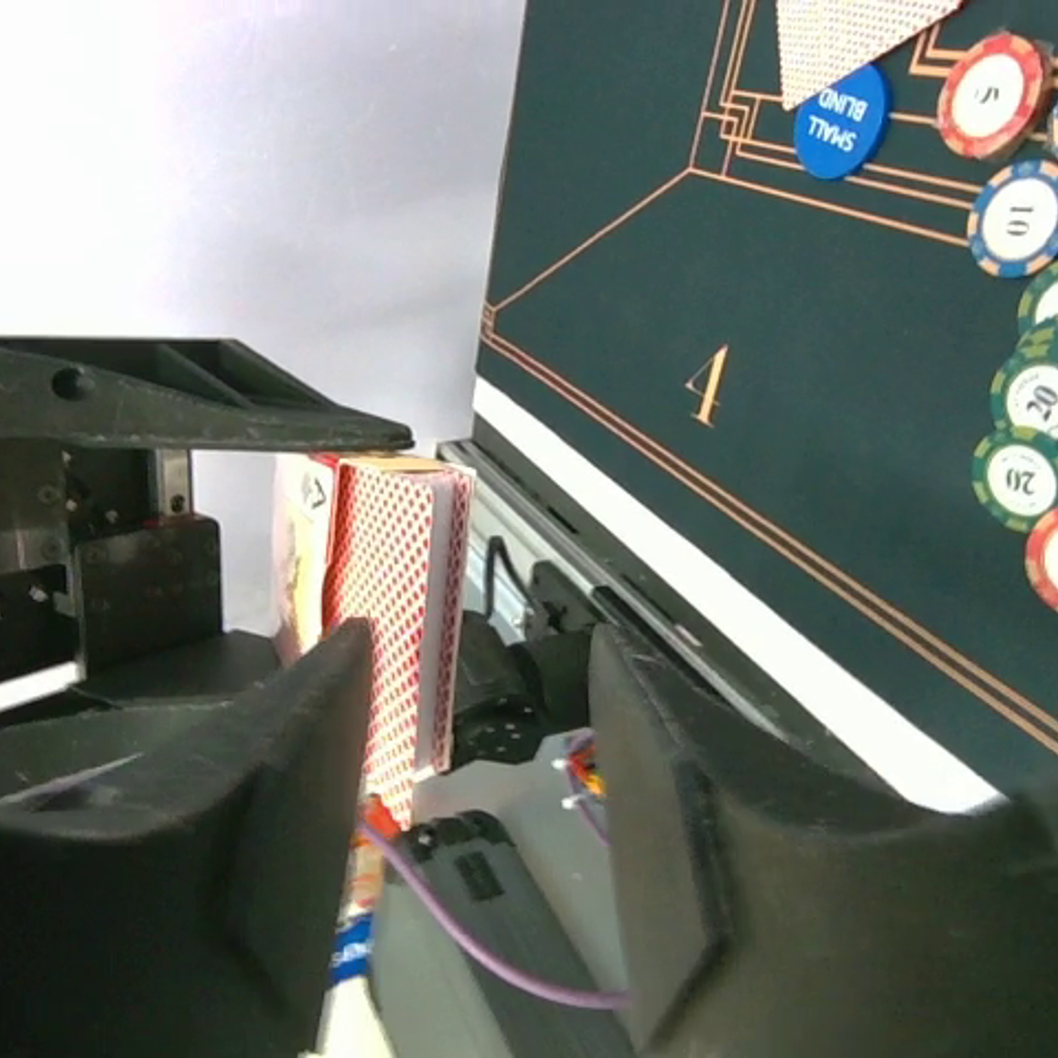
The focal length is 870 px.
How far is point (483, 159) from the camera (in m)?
0.67
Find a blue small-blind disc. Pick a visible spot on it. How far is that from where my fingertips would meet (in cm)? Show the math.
Where the fingertips would meet: pixel (484, 635), depth ≈ 14.9 cm
Blue small-blind disc: pixel (840, 113), depth ≈ 37.2 cm
Ahead = object depth - fingertip depth = 37.2 - 14.9 = 22.3 cm
Right of the fingertips ≈ 14.9 cm
Down from the fingertips ≈ -19.7 cm
Distance = √(ahead² + right² + down²) = √(22.3² + 14.9² + (-19.7)²) = 33.3 cm
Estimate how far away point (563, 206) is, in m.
0.58
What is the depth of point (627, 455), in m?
0.54
